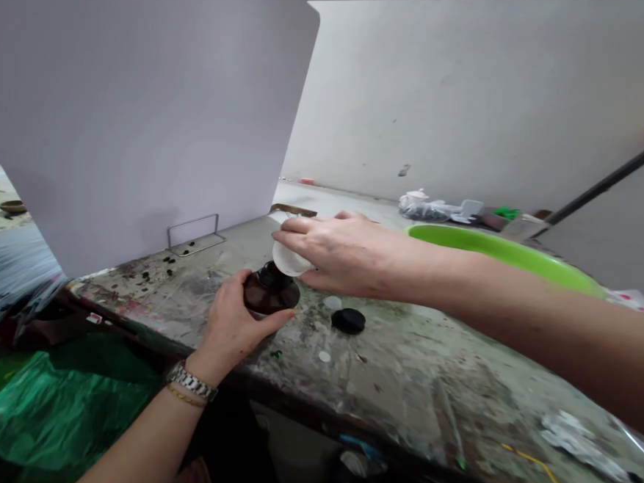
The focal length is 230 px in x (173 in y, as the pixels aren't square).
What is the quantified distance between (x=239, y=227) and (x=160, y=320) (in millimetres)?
395

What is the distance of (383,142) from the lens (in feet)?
3.936

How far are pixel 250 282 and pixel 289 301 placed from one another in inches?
2.30

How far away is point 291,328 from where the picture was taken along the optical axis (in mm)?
393

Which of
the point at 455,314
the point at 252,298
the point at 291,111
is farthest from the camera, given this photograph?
the point at 291,111

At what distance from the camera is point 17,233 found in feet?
1.014

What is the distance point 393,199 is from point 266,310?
1.205 metres

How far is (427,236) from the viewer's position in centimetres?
65.1

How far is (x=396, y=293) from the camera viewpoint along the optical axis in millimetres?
176

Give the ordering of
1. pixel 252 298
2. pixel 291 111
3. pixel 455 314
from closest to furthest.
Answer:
pixel 455 314, pixel 252 298, pixel 291 111

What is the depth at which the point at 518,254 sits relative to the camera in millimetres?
676

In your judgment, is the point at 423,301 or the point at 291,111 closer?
the point at 423,301

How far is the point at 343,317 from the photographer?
0.434m

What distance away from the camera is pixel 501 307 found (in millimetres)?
162

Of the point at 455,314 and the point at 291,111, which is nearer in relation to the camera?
the point at 455,314

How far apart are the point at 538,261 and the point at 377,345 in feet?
1.485

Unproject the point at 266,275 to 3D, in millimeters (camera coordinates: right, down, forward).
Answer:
(-66, 54, 272)

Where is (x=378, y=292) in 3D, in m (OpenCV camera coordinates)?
(0.035, 0.047, 0.182)

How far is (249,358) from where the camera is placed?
323 mm

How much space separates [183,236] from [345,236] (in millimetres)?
434

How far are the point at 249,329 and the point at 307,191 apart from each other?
41.93 inches

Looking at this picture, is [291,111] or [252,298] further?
[291,111]

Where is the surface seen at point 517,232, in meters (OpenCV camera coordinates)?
(0.672, -0.046, 1.142)
